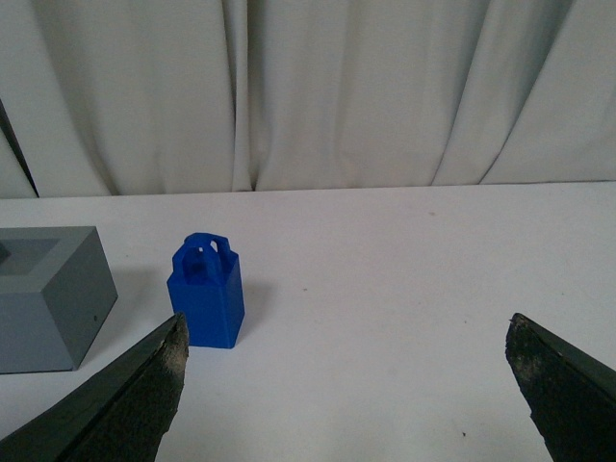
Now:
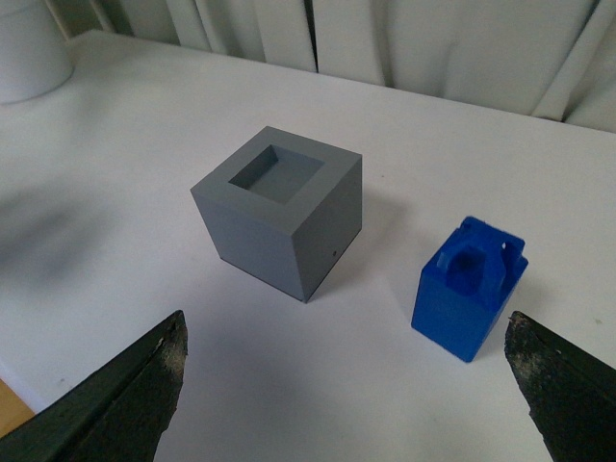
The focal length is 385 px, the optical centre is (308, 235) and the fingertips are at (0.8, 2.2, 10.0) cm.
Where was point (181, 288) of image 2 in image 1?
out of view
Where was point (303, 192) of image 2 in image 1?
[43, 260]
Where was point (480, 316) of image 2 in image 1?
[216, 292]
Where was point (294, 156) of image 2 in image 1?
[25, 243]
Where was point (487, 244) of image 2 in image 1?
[201, 244]
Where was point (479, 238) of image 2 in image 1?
[195, 242]
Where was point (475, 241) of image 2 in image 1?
[193, 244]
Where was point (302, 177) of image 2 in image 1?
[39, 255]
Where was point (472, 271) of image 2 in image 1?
[202, 269]
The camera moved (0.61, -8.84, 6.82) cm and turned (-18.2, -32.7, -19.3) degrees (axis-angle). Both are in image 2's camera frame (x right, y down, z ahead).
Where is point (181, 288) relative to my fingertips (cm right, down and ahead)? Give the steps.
Same point in image 1: out of view, so can't triangulate
Depth ≈ 32.1 cm
Right of the camera = (x - centre x) * depth / focal length = (181 - 308) * 32.1 / 385 = -10.6 cm
Down from the camera = (y - centre y) * depth / focal length = (288 - 235) * 32.1 / 385 = 4.4 cm
Offset = (right, down, depth) - fingertips = (-10.6, 4.4, 32.1) - (0.8, 2.2, 10.0) = (-11.4, 2.2, 22.1) cm
Between the fingers? no
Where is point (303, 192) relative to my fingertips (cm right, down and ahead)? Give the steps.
Same point in image 1: (43, 260)
Lens distortion: small
With the camera's turn undone = (43, 260) rotated by (18.2, 32.7, 19.3) degrees = (313, 97)
Parallax in y = 97 - 192 = -95 px
Pixels from centre = 97 - 235 = -138 px
Depth = (focal length * move down - pixels from centre * move ahead) / parallax = (385 * (-8.84) - (-138) * 6.82) / (-95) = (-3403.4 - (-941.16)) / (-95) = -2462.24 / (-95) = 25.9 cm
Right of the camera = (x - centre x) * depth / focal length = (303 - 308) * 25.9 / 385 = -0.3 cm
Down from the camera = (y - centre y) * depth / focal length = (192 - 235) * 25.9 / 385 = -2.9 cm
Offset = (right, down, depth) - fingertips = (-0.3, -2.9, 25.9) - (0.8, 2.2, 10.0) = (-1.1, -5.1, 15.9) cm
Between the fingers? no
